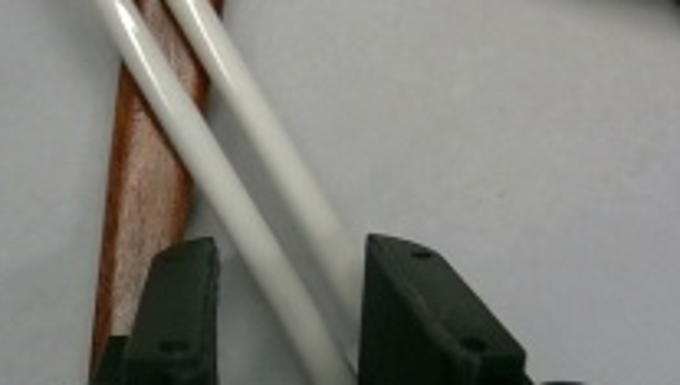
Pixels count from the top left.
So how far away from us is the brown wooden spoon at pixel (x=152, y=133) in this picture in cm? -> 11.2 cm.
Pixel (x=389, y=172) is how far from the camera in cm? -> 12.7 cm.
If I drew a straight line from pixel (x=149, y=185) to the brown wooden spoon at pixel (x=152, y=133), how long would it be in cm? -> 0.9 cm.
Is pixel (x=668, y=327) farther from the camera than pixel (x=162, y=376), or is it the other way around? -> Pixel (x=668, y=327).
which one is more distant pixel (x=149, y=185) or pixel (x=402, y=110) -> Pixel (x=402, y=110).
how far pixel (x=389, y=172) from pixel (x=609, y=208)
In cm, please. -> 4.2 cm.
